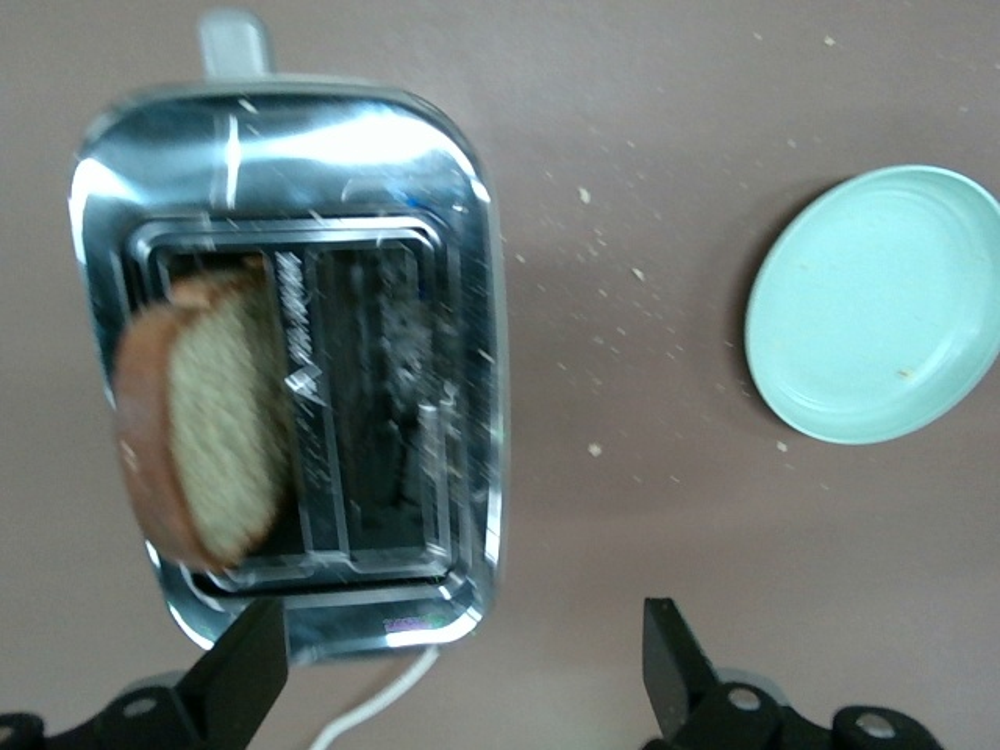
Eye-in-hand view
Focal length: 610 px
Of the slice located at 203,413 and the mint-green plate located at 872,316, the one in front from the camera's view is the slice.
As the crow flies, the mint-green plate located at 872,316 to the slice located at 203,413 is 44.3 centimeters.
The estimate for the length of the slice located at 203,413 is 10.5 centimeters.
